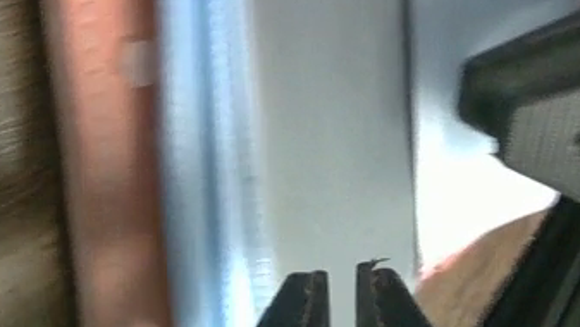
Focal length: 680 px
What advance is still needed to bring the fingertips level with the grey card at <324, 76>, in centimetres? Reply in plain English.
Counting only the direction the gripper points, the grey card at <324, 76> is ahead of the jaw tips by 4 cm.
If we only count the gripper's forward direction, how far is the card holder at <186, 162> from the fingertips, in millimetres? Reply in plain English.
The forward distance from the fingertips along the gripper's axis to the card holder at <186, 162> is 8 mm.
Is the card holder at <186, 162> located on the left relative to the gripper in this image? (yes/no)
Yes
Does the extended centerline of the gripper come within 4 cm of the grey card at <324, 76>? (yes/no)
Yes
